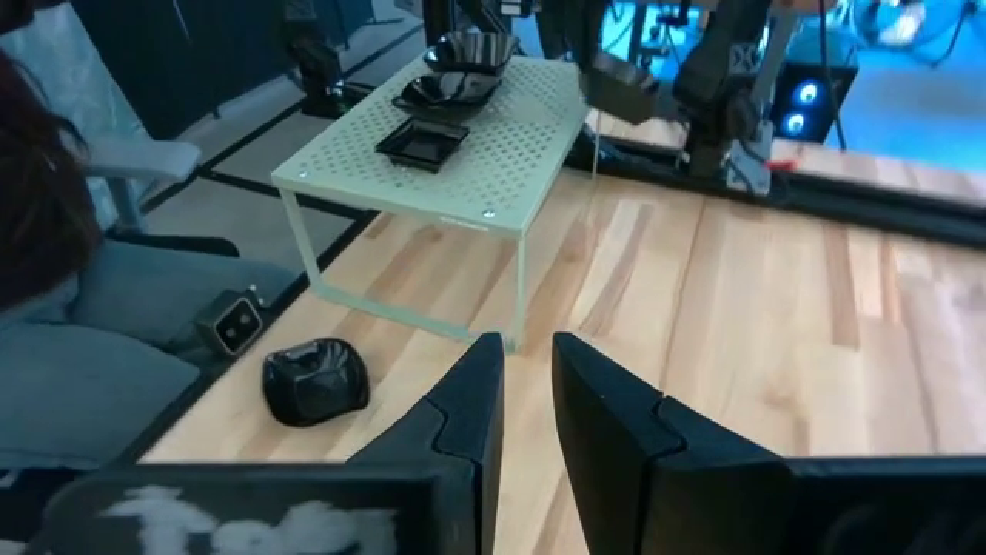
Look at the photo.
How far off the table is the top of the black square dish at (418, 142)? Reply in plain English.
Its top is 167 mm up.
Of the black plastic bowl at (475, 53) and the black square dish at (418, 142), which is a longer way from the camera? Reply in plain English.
The more distant is the black plastic bowl.
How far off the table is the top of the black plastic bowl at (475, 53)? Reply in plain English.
It reaches 202 mm.
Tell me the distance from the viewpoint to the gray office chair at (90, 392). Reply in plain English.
436 mm or so.
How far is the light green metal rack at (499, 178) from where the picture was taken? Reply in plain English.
It's roughly 415 mm from the lens.
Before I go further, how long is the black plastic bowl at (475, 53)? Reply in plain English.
I'd put the black plastic bowl at (475, 53) at 87 mm.
